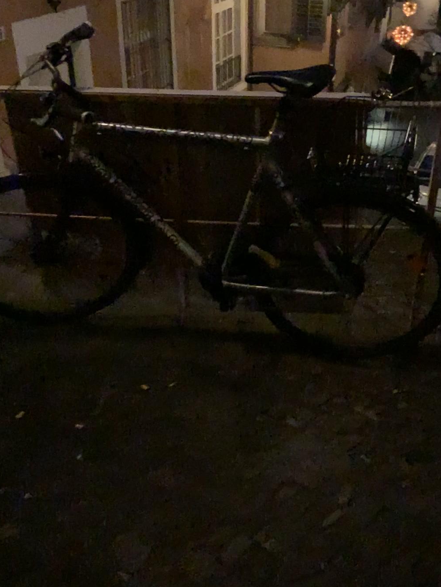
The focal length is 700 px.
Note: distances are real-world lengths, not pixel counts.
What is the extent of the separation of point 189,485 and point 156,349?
73 centimetres

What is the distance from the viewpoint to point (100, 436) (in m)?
2.22

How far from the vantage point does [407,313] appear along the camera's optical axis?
2667 millimetres

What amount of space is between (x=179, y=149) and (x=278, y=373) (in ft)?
2.85

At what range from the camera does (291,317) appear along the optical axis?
2821 millimetres

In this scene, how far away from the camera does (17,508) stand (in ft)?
6.44

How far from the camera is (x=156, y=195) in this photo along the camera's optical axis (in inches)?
102

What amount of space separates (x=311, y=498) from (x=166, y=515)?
0.41m

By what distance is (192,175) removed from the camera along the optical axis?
8.24 ft

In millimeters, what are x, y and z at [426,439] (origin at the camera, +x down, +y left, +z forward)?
(459, -649, 2161)

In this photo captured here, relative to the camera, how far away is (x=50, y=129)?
2397 mm

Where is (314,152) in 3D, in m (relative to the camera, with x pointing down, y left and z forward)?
(-0.44, -0.29, 2.15)

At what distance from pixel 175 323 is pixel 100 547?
1115mm

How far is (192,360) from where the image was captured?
8.47 feet

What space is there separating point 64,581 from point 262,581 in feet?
1.61

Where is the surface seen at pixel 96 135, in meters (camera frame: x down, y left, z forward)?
(-0.57, 0.44, 2.52)

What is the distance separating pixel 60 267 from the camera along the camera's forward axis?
2.77 metres
